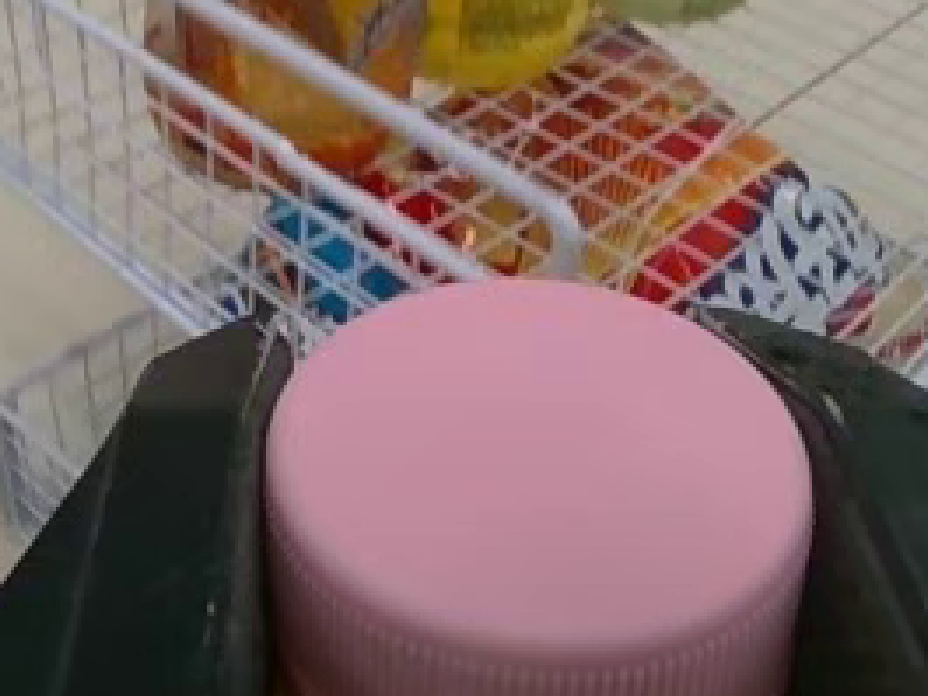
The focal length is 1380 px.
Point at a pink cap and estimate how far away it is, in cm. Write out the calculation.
Location: (541, 487)
Endpoints: (271, 571), (803, 571)
Apparent size = 803 − 271 = 532 px
Physical size ≈ 2.8 cm
Distance from the camera = focal length × physical size ÷ apparent size = 1380 × 2.8 ÷ 532 = 7.3 cm
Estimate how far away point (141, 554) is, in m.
0.067
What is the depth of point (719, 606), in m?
0.069
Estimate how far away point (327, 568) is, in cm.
7.2
